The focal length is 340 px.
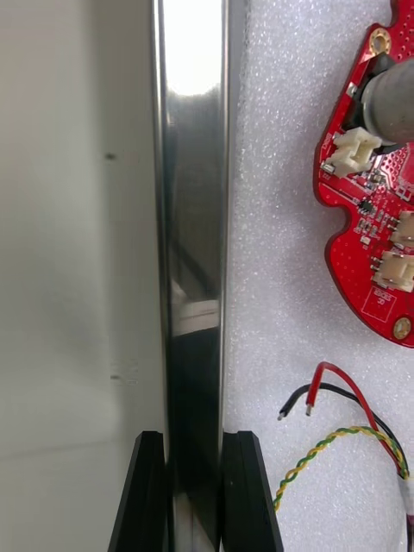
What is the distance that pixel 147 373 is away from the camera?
4.29 inches

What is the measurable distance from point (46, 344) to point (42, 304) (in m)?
0.012

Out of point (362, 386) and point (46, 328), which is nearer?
point (46, 328)

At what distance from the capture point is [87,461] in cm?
11.4

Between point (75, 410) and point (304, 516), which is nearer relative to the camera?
point (75, 410)

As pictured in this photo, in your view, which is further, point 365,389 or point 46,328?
point 365,389

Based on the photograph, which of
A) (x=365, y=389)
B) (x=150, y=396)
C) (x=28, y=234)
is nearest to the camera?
(x=28, y=234)

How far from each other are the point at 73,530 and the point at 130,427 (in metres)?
0.048

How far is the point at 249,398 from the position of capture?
0.121 meters

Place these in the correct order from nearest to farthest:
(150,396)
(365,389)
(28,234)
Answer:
(28,234)
(150,396)
(365,389)

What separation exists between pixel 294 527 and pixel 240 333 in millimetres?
104

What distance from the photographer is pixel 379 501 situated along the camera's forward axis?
157 mm

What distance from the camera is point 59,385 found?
4.08 inches

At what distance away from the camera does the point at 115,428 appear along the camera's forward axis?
0.369 feet

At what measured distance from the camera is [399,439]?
0.476ft

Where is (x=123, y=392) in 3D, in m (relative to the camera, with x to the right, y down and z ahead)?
(-0.024, 0.037, 0.109)

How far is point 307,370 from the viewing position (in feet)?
0.400

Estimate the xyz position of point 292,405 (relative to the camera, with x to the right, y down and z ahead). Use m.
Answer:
(0.035, 0.048, 0.126)

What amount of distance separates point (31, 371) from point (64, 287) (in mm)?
28

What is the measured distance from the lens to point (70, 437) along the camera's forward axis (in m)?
0.110

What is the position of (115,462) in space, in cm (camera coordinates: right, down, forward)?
(-2.9, 6.5, 11.7)

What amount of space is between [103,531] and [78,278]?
0.327ft

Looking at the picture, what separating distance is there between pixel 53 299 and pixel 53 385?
0.028 metres
